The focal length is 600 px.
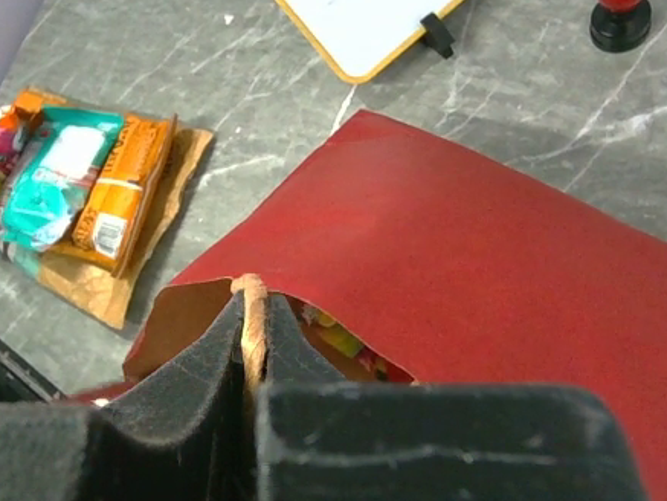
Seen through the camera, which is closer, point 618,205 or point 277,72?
point 618,205

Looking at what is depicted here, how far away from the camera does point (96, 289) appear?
587mm

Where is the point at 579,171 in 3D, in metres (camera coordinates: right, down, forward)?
(0.183, -0.059, 0.462)

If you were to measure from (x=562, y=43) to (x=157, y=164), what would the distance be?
375mm

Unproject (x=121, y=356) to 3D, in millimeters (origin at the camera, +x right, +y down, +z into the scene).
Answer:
(-212, 106, 586)

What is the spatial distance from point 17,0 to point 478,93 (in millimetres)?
647

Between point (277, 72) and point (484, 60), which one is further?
point (277, 72)

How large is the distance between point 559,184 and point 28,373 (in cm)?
56.2

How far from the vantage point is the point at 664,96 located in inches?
17.76

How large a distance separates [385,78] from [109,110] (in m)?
0.332

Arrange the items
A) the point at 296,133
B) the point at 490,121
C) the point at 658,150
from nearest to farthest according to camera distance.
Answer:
the point at 658,150 < the point at 490,121 < the point at 296,133

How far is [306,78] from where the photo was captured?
1.889ft

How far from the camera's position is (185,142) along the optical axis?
23.70 inches

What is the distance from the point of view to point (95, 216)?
581mm

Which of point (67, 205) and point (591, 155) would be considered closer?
point (591, 155)

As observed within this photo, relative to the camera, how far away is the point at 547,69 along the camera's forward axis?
0.488m

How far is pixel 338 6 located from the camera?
506 millimetres

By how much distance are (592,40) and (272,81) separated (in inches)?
11.25

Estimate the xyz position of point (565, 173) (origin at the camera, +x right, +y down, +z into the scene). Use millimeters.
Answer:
(175, -59, 466)

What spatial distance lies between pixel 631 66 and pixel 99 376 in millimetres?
546

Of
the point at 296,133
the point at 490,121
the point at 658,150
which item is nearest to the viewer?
the point at 658,150

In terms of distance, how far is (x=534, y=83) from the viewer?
49.0 centimetres

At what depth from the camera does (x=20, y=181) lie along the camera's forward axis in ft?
1.976
